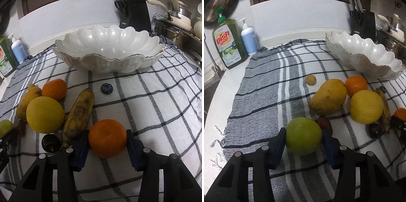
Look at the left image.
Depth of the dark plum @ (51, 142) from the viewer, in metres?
0.106 meters
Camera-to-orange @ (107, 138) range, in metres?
0.088 meters
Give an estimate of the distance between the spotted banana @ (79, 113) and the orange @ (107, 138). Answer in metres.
0.054 meters
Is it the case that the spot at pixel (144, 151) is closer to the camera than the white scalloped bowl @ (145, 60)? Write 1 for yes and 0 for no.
1
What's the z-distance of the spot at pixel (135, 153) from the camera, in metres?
0.066 meters
